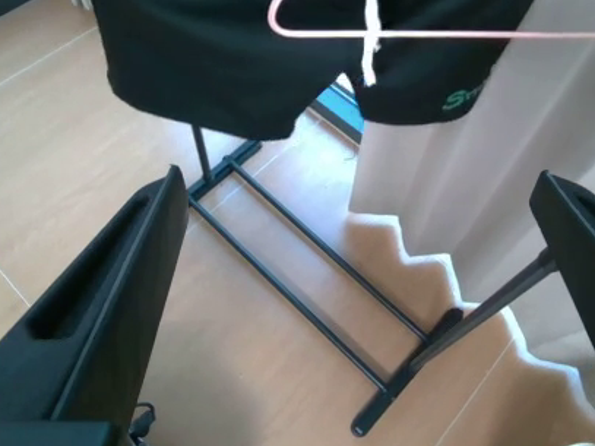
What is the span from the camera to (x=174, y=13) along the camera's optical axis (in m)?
0.484

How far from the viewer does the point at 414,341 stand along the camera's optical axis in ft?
3.940

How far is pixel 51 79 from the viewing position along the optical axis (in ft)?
5.041

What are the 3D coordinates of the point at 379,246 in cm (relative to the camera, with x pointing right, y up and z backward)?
(22.9, -6.4, -131.2)

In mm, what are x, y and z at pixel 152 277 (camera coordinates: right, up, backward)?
(-39, -15, -134)

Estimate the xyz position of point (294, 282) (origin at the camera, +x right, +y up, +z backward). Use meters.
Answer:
(-0.005, -0.158, -1.271)

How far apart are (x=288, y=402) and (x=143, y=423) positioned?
1.155ft

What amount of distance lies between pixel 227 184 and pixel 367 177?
453mm

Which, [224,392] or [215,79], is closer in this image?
[215,79]

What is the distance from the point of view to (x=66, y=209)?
1335 mm

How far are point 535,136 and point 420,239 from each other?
454 mm

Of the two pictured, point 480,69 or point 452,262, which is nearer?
point 480,69

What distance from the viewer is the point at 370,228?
52.52 inches

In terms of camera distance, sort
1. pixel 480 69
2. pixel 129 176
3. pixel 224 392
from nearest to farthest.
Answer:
1. pixel 480 69
2. pixel 224 392
3. pixel 129 176

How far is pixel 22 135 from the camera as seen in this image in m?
1.442

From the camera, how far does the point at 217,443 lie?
43.63 inches

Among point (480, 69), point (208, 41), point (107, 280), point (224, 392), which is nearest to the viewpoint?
point (107, 280)

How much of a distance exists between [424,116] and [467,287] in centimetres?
61.2

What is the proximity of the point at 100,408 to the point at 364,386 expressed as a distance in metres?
1.134

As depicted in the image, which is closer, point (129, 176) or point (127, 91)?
point (127, 91)

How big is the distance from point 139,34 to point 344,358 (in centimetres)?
90.3

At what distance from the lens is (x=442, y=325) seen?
1.197 m

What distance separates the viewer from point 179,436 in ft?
3.655
